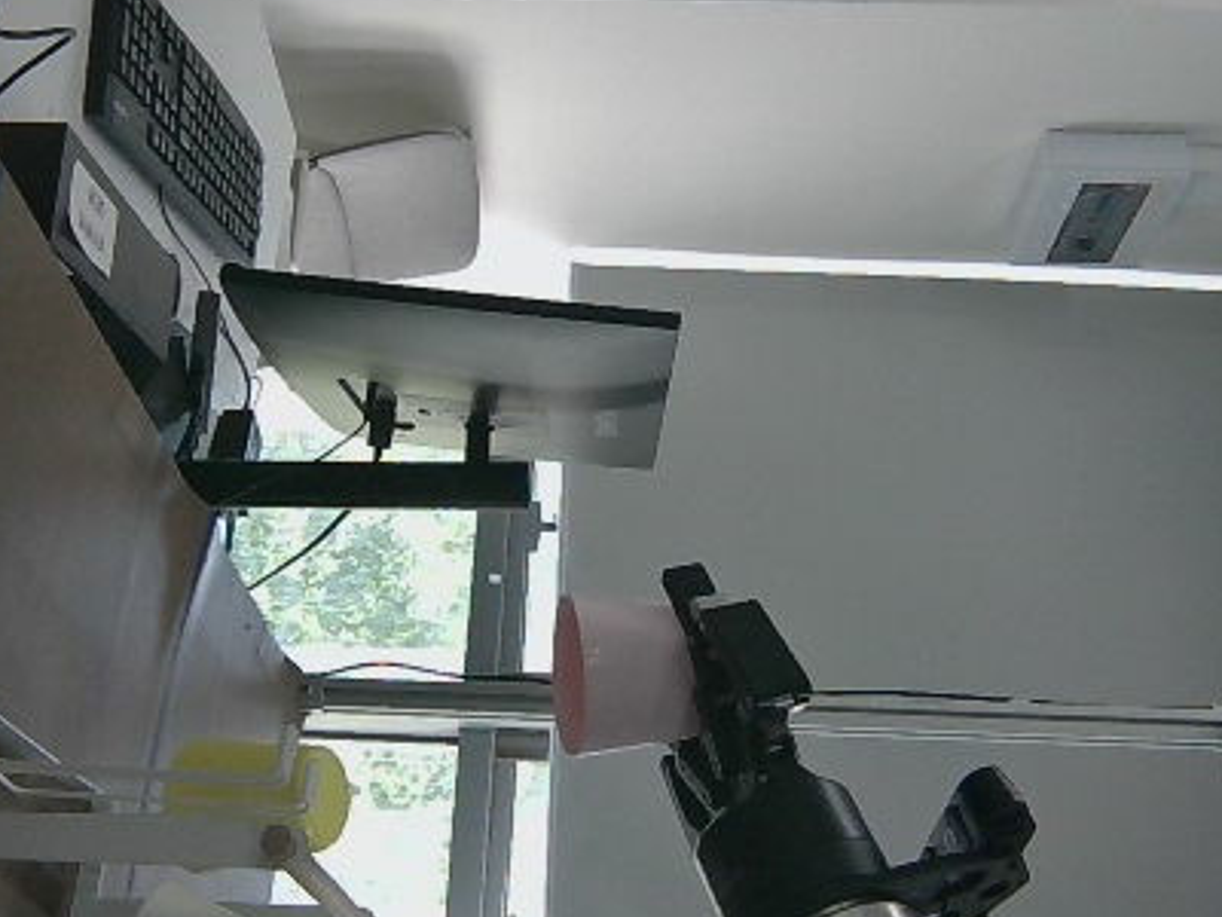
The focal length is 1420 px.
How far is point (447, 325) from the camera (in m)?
0.983
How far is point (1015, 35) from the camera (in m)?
2.266
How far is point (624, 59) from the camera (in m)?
2.370
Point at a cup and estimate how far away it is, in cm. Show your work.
Location: (621, 667)
Edges: (611, 600), (630, 742)
Size in the image = sqrt((630 - 611)**2 + (742 - 600)**2) = 143 px
Actual size ~ 6.4 cm
Depth = focal length * actual size / size in the image = 1420 * 6.4 / 143 = 63.6 cm
